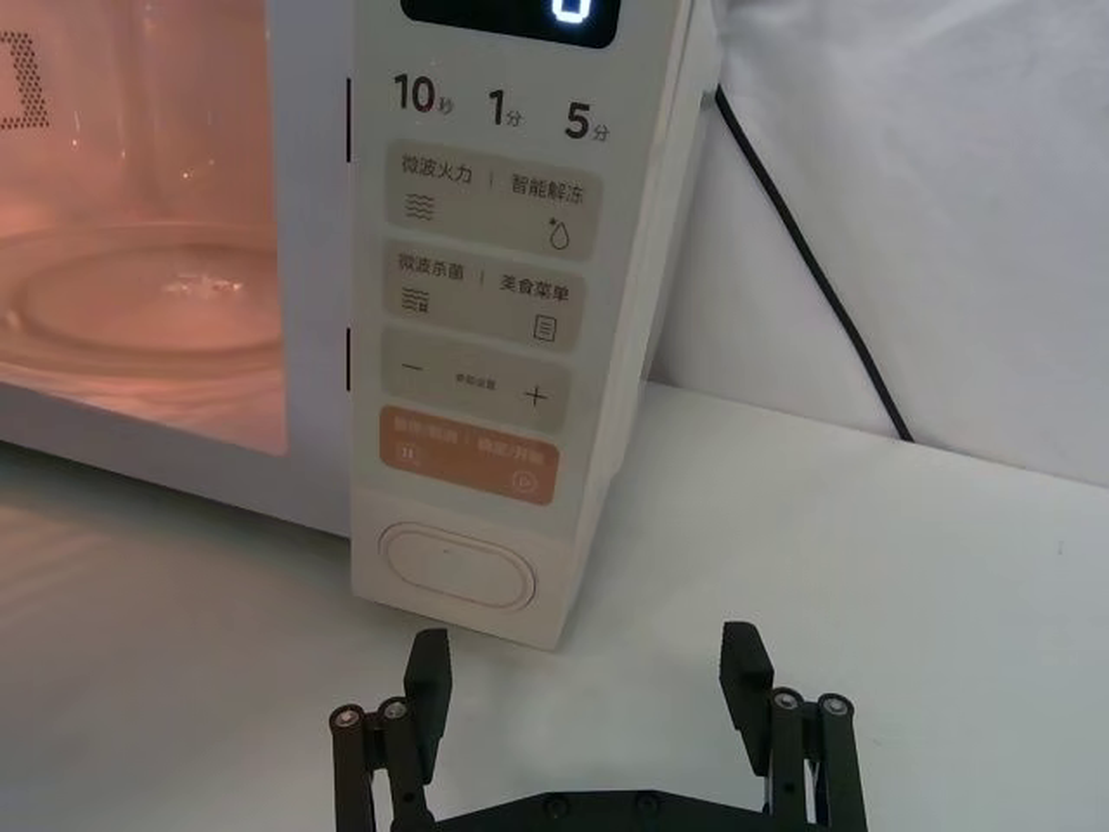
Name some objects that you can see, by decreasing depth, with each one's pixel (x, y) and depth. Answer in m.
- white microwave oven: [175, 247]; 0.469 m
- black power cord: [733, 125]; 0.425 m
- glass turntable plate: [168, 325]; 0.373 m

